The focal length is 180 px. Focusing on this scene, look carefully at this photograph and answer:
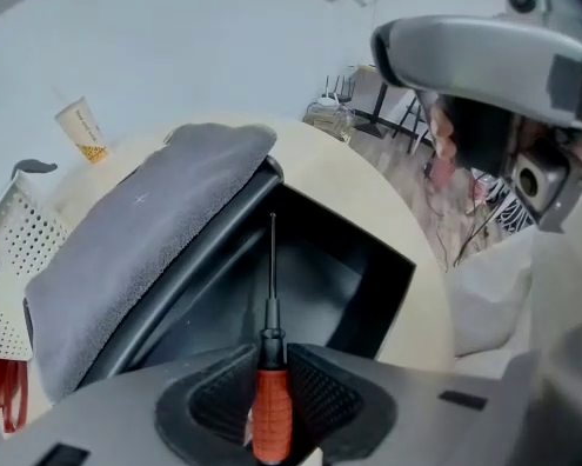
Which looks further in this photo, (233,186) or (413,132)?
(413,132)

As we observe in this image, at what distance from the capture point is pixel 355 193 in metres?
0.234

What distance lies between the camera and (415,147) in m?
1.777

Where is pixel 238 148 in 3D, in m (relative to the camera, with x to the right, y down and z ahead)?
(-0.037, -0.062, 0.122)

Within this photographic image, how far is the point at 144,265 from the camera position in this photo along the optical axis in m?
0.077

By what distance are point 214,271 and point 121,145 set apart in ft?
1.612

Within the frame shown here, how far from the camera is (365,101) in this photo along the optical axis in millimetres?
1943

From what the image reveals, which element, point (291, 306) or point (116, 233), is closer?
point (116, 233)

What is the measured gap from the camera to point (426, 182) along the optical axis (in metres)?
1.463

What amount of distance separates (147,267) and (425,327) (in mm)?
238

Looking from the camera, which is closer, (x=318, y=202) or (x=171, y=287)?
(x=171, y=287)

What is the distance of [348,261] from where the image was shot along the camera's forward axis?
16.2cm

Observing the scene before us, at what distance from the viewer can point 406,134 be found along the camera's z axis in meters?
1.970

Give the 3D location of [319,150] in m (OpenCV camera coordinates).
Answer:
(0.049, -0.139, 0.290)

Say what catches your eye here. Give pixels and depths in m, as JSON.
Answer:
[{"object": "screwdriver", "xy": [269, 411], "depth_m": 0.083}, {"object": "counter", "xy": [355, 178], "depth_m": 0.253}, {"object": "open box", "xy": [355, 288], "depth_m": 0.158}]

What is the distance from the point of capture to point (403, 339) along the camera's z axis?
0.137 m

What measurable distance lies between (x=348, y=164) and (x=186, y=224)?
0.256m

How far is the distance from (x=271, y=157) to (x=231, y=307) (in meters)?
0.130
